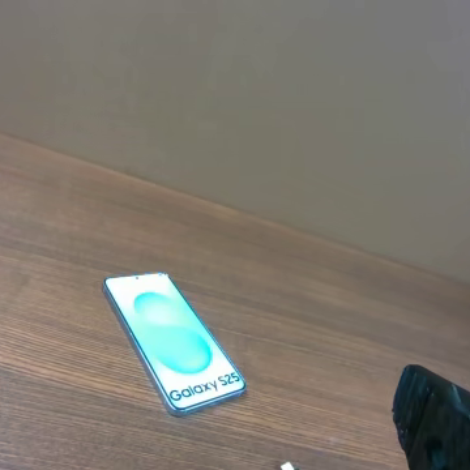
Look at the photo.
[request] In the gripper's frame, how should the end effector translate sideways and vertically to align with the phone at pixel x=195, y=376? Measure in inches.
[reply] left 0.1 inches and down 6.6 inches
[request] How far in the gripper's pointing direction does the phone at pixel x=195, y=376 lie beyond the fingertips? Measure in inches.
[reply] 6.9 inches
